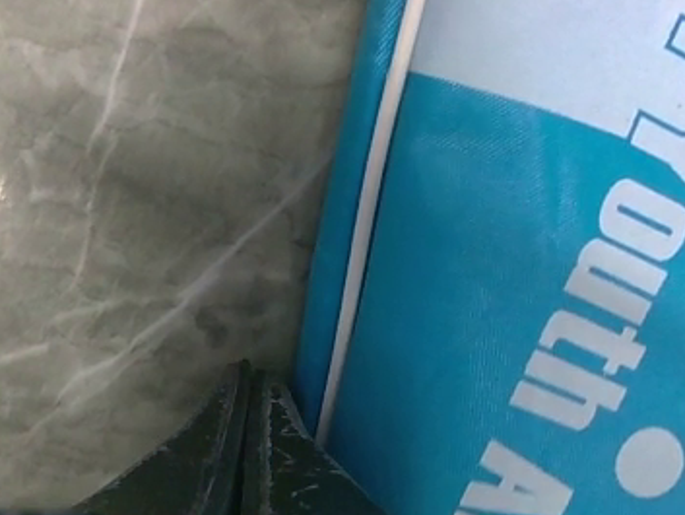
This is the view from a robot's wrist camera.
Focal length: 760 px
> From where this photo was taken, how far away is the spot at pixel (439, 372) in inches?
Around 5in.
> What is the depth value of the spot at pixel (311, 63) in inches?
5in from the camera.
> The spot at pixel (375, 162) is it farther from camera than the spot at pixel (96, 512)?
yes
